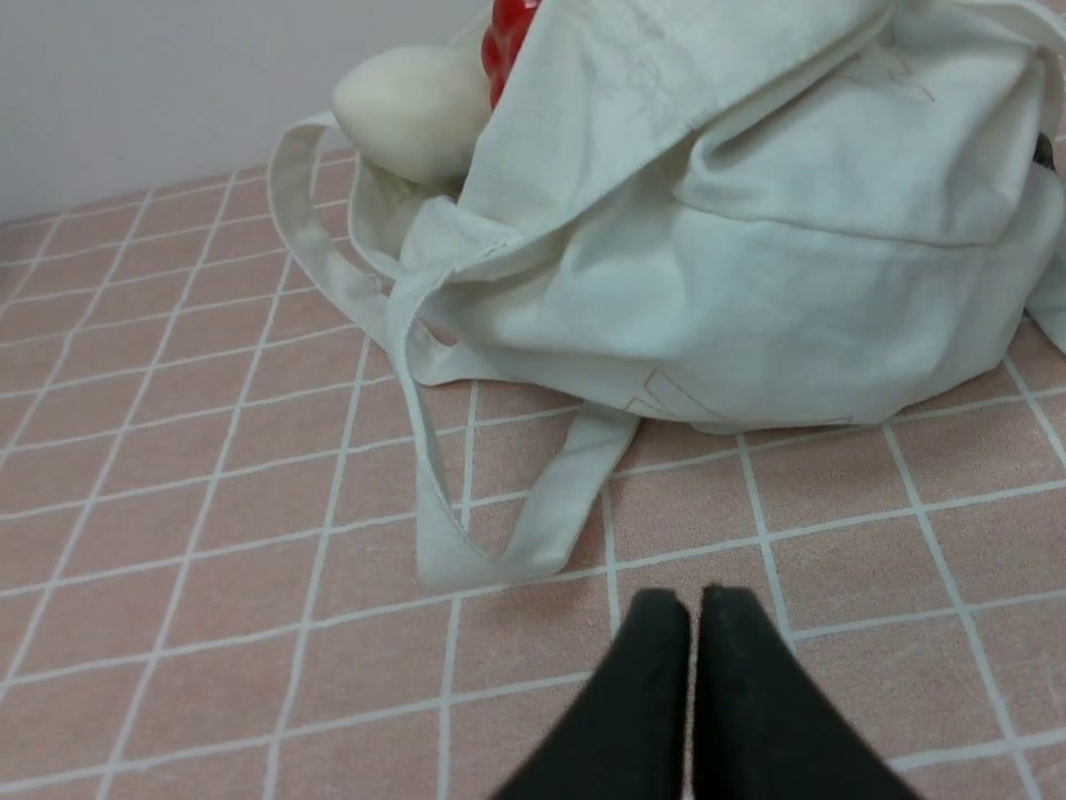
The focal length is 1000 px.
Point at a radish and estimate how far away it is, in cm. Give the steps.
Position in the image: (411, 112)
Endpoints: (402, 47), (424, 183)
Span in pixels = sqrt((424 - 402)^2 + (183 - 47)^2) = 138 px
True span ≈ 4.2 cm
Distance from the camera = focal length * true span / span in pixels = 1000 * 4.2 / 138 = 30.4 cm
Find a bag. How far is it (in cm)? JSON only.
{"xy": [756, 256], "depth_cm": 25.4}
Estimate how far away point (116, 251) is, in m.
0.486
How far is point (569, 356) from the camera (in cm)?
29.0
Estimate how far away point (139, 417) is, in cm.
38.8
